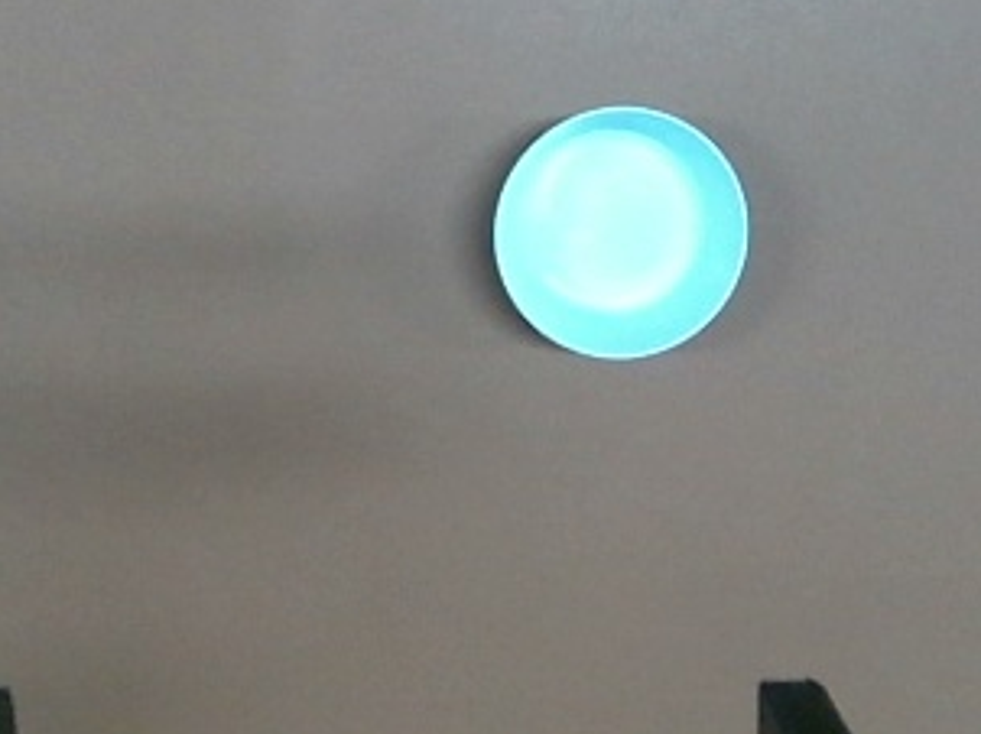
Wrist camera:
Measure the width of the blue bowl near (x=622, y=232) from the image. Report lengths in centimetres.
12.4 centimetres
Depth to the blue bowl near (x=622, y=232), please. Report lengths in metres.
0.624 metres, roughly.
